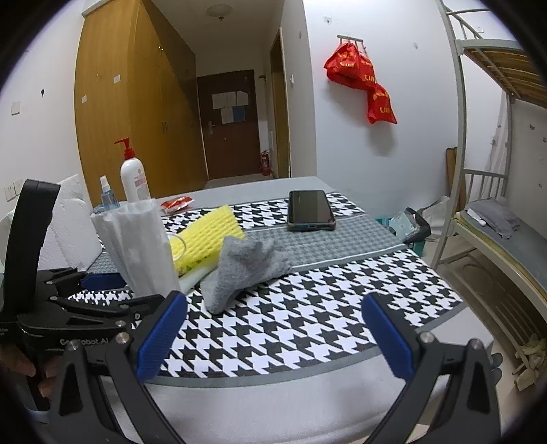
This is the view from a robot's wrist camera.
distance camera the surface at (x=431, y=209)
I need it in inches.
55.9 in
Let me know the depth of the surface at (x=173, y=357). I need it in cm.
14.4 cm
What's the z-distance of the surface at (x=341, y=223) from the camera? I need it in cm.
33.7 cm
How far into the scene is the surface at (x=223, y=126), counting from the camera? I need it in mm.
3385 mm
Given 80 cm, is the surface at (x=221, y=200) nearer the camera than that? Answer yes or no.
yes
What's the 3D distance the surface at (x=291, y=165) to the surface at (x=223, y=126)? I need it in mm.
2090 mm
